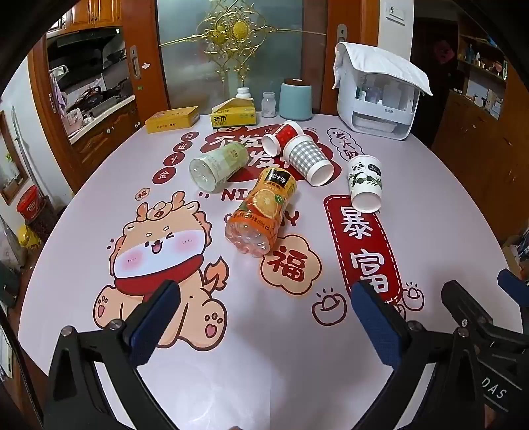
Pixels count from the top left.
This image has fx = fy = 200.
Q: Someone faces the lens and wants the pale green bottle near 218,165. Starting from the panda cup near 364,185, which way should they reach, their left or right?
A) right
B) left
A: A
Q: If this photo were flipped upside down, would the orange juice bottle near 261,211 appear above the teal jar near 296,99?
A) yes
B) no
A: A
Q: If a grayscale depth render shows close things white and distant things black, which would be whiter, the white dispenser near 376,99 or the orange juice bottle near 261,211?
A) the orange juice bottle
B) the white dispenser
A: A
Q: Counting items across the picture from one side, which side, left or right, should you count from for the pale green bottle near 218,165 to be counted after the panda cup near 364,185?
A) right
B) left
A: A
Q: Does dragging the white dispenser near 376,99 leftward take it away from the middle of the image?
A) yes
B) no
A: B
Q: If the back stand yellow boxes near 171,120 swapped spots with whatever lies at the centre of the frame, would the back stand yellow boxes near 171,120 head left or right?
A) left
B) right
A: B
